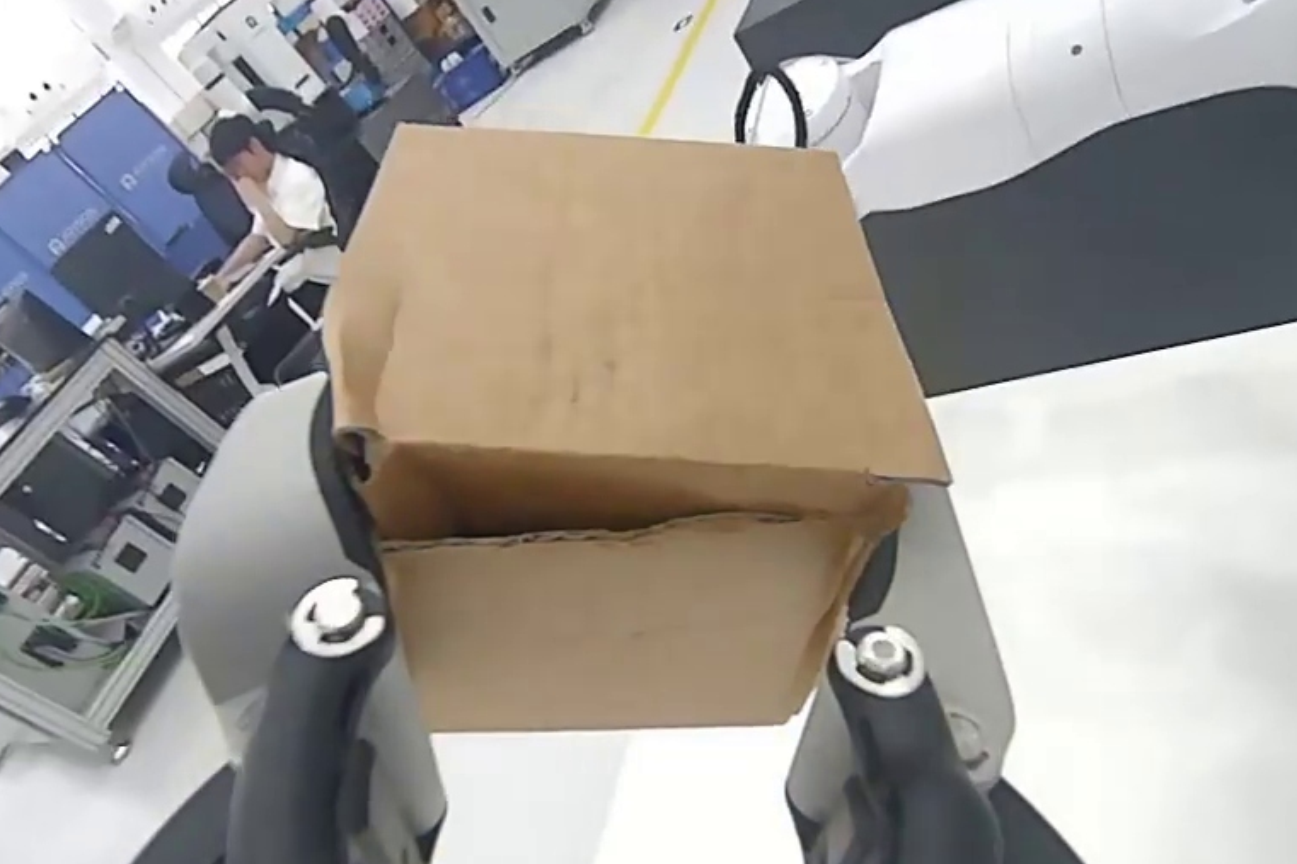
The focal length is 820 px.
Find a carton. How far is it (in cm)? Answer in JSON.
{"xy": [621, 365], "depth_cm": 10.5}
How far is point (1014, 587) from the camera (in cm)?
62.0
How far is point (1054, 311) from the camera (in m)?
1.293
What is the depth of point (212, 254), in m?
4.876
